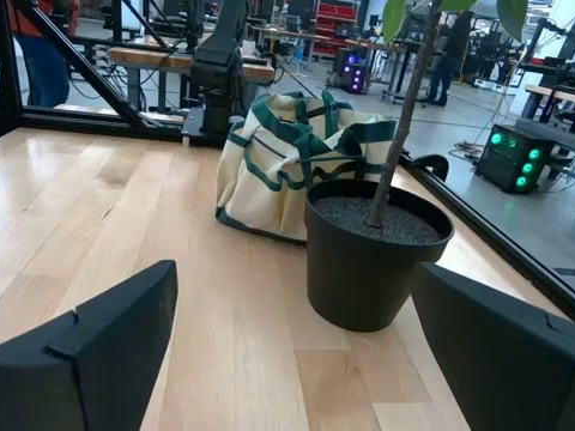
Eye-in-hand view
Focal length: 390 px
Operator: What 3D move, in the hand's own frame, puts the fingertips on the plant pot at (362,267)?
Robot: Shift 6.2 centimetres to the right, 8.2 centimetres down and 15.8 centimetres forward.
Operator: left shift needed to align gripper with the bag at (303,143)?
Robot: no
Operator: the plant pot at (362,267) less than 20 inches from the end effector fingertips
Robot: yes
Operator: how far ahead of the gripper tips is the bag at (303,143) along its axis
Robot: It's 25.7 centimetres.
